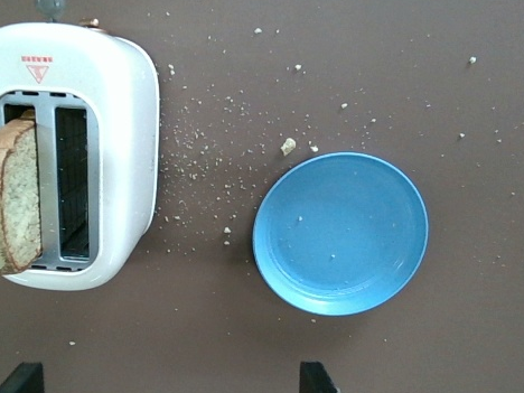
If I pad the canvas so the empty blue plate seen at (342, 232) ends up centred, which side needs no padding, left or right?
left
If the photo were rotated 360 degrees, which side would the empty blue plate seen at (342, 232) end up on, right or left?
right
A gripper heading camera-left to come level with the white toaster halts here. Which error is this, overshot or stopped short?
stopped short
